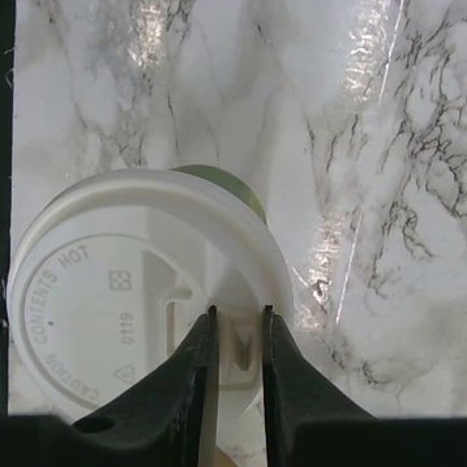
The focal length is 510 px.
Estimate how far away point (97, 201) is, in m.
0.15
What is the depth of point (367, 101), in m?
0.24
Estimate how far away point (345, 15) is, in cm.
22.6
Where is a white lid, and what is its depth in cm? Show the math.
Position in the image: (132, 253)
Opposite edges: (8, 291), (291, 296)
Apparent span = √((291 − 8)² + (296 − 291)²) = 283 px
Physical span ≈ 8.7 cm
Depth = focal length × physical span ÷ apparent span = 510 × 8.7 ÷ 283 = 15.7 cm
